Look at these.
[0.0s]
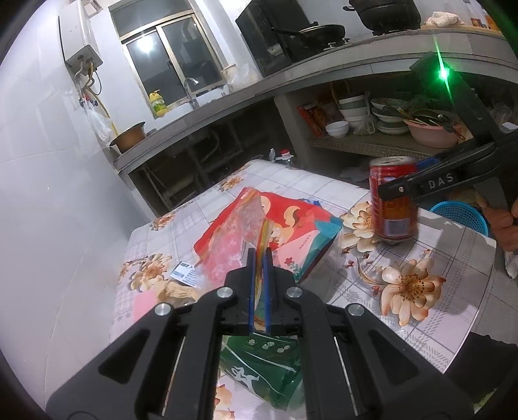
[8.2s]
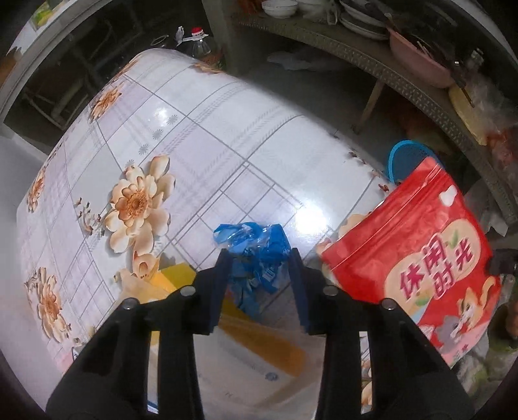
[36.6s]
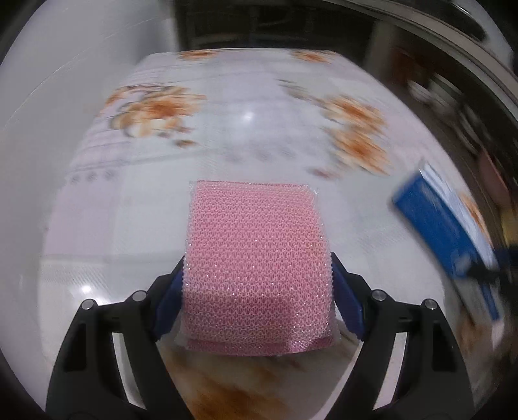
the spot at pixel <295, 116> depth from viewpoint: 0.215m
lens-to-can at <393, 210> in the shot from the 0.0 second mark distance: 0.181m
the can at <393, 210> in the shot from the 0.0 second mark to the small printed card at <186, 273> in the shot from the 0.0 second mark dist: 0.279m
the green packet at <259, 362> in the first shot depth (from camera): 0.112m
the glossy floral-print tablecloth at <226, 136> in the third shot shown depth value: 0.189m
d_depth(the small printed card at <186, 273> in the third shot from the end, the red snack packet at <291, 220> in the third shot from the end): 0.043m
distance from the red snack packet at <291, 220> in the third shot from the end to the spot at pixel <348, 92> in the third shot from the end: 1.257m
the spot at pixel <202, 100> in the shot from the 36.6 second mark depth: 0.227m
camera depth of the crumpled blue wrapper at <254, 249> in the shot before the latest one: 0.118m
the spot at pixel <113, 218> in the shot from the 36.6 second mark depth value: 0.130m
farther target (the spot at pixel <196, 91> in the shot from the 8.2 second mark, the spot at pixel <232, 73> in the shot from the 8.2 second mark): The spot at pixel <232, 73> in the shot from the 8.2 second mark
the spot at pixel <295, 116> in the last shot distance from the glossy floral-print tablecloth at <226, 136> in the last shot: 0.086m
